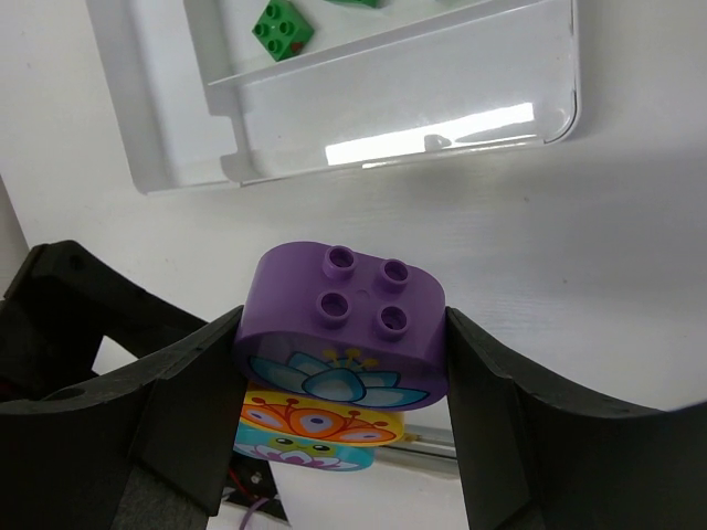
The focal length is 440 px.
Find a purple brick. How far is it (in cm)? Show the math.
Pixel: (343, 326)
Endpoints: (246, 304), (443, 347)
Size in pixels = √((443 - 246)² + (347 - 304)²) = 202 px
Physical size ≈ 5.6 cm
Depth = focal length · physical size / size in pixels = 440 · 5.6 / 202 = 12.2 cm
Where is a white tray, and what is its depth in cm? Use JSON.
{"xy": [411, 80], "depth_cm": 30.0}
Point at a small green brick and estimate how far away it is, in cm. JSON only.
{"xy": [281, 30], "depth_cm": 31.0}
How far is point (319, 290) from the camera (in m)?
0.12
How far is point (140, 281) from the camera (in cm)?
51.5
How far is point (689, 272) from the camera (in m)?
0.26
